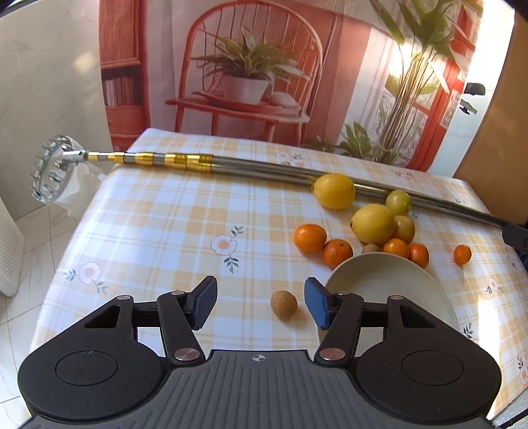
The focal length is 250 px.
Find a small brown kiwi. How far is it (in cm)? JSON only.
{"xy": [283, 303], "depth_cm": 23.1}
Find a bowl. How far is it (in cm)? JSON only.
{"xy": [376, 276], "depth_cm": 27.7}
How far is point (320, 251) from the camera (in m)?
0.31
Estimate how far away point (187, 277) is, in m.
0.26
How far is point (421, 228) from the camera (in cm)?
37.1
